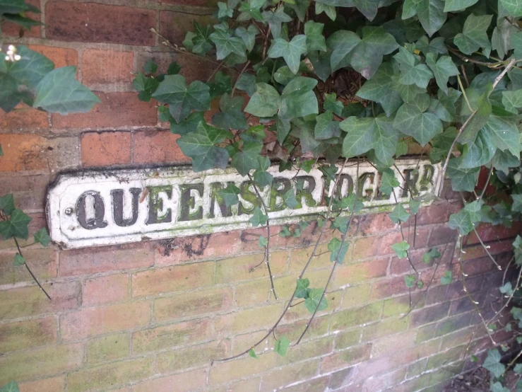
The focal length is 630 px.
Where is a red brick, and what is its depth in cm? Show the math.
Pixel: (110, 113)
Edge pixels: (51, 122), (155, 107)
Size in pixels = √((155 − 51)² + (122 − 107)²) = 105 px
Actual size ≈ 21.1 cm
Distance = focal length × actual size ÷ size in pixels = 630 × 21.1 ÷ 105 = 126.6 cm
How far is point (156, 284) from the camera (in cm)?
143.1
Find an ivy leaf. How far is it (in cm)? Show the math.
Pixel: (63, 93)
Edge pixels: (36, 87), (100, 101)
Size in pixels = √((100 − 36)² + (101 − 87)²) = 66 px
Actual size ≈ 9.7 cm
Distance = focal length × actual size ÷ size in pixels = 630 × 9.7 ÷ 66 = 92.6 cm
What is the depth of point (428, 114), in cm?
125.6
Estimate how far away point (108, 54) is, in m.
1.22
